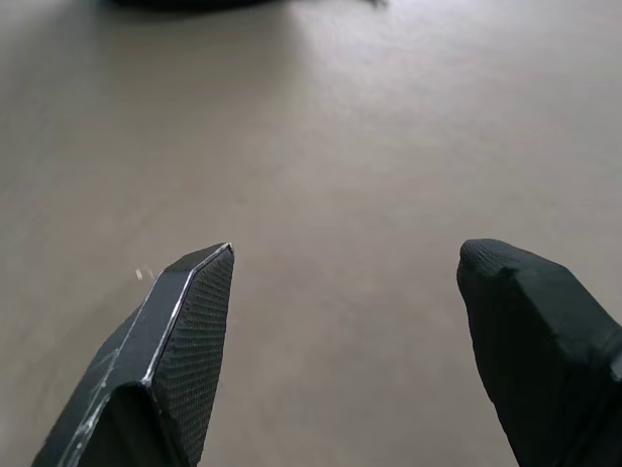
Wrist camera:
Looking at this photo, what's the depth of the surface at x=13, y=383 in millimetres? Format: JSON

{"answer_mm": 113}

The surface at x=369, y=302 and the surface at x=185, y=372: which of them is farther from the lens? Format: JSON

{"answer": "surface at x=369, y=302"}

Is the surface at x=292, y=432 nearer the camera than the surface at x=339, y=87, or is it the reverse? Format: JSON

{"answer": "surface at x=292, y=432"}

